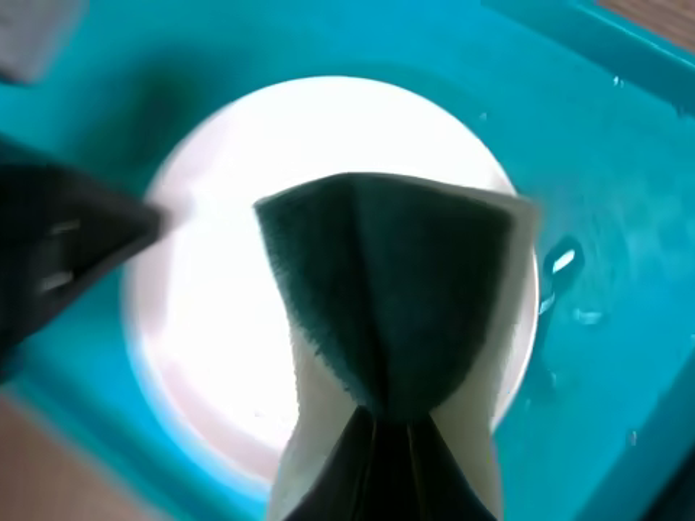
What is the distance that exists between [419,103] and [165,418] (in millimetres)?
209

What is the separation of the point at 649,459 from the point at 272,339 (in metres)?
0.18

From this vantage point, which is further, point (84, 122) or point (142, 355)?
point (84, 122)

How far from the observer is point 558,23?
0.20 metres

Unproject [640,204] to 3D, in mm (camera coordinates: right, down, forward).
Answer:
(129, -24, 194)

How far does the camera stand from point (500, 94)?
21.1 centimetres

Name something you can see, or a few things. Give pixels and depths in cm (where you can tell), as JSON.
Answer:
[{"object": "teal tray floor", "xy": [655, 217], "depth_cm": 19.2}, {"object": "folded sponge", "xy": [394, 275]}, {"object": "plate", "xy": [220, 290], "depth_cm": 24.7}]

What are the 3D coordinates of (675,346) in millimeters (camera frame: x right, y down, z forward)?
(142, 37, 190)

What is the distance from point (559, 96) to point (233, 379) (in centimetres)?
20.9

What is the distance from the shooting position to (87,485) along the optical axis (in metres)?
0.28

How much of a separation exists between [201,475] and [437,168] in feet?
0.65

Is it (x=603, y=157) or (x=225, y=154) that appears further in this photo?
(x=225, y=154)

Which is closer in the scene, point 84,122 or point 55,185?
point 55,185

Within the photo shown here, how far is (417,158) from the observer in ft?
0.68

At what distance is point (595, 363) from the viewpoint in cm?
19.9

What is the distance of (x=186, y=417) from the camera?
0.25 m

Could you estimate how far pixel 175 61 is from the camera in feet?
0.85

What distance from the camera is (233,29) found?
0.822ft
